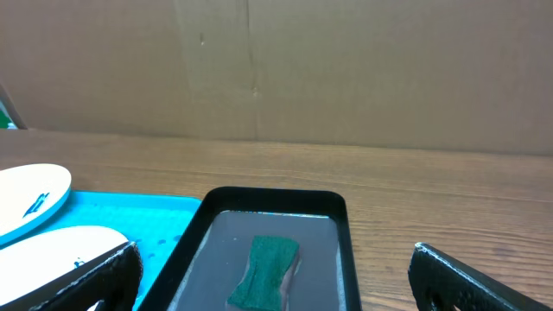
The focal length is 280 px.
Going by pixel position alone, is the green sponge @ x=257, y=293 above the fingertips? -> no
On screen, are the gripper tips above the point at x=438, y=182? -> no
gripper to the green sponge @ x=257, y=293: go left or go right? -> left
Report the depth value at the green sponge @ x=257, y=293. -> 263 millimeters
